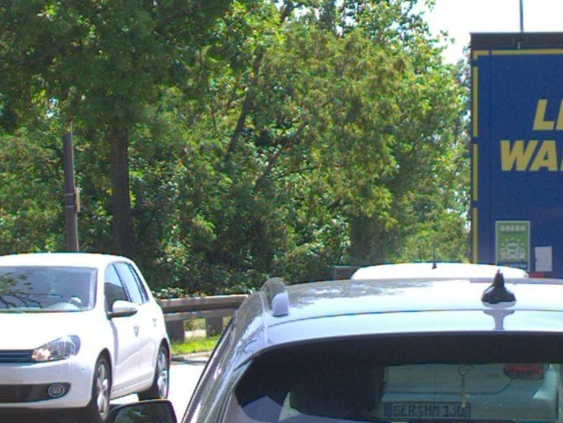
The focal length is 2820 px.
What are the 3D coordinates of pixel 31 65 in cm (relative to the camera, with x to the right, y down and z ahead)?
(-354, -205, 3994)

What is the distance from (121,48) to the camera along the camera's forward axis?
3986 centimetres

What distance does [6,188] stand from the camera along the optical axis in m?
53.9

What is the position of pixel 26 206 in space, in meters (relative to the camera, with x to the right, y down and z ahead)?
(-4.78, -0.09, 52.85)

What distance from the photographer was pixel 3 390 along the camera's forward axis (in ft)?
79.9

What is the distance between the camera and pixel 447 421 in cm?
523

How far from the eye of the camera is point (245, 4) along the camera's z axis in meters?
40.6

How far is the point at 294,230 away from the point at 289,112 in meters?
2.64

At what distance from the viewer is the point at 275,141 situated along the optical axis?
56129 mm

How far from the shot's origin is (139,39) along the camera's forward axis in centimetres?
3877

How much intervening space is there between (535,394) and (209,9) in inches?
1380

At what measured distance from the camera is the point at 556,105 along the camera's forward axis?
32.6 m

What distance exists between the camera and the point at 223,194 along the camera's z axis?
176ft

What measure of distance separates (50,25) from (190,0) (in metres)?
2.15

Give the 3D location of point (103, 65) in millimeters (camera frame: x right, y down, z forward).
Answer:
(-2469, -2008, 39025)

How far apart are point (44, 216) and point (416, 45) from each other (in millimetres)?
8845
